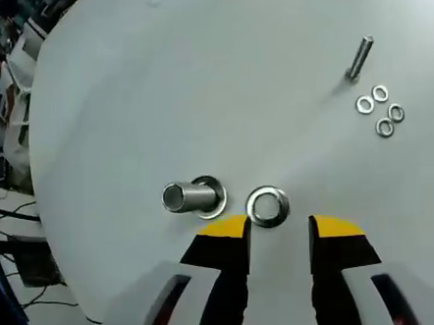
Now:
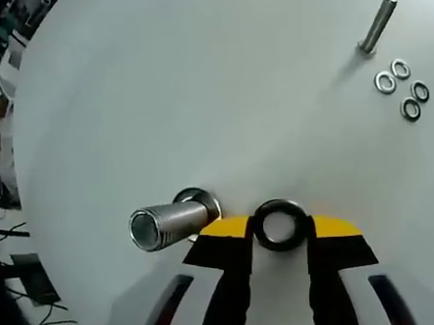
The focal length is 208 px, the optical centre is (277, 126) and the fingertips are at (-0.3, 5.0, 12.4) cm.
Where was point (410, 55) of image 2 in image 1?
[393, 81]
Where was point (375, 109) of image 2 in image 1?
[354, 126]
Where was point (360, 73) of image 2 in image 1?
[345, 95]
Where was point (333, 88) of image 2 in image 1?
[322, 106]
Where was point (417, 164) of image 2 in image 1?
[389, 174]
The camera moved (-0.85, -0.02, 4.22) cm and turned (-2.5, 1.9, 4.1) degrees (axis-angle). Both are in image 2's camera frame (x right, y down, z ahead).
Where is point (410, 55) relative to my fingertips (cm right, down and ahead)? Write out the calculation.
In image 1: (393, 81)
Lens distortion: too large to triangulate
Depth by eye: about 15.3 cm
Right of the camera: about 12.1 cm
Down from the camera: about -6.5 cm
Offset = (right, down, depth) - fingertips = (12.1, -6.5, 15.3) - (-0.3, 5.0, 12.4) = (12.4, -11.5, 2.9) cm
Between the fingers? no
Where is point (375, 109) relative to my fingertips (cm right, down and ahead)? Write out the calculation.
In image 1: (354, 126)
Lens distortion: too large to triangulate
Depth by eye: about 14.2 cm
Right of the camera: about 7.2 cm
Down from the camera: about -1.3 cm
Offset = (right, down, depth) - fingertips = (7.2, -1.3, 14.2) - (-0.3, 5.0, 12.4) = (7.5, -6.3, 1.8) cm
Between the fingers? no
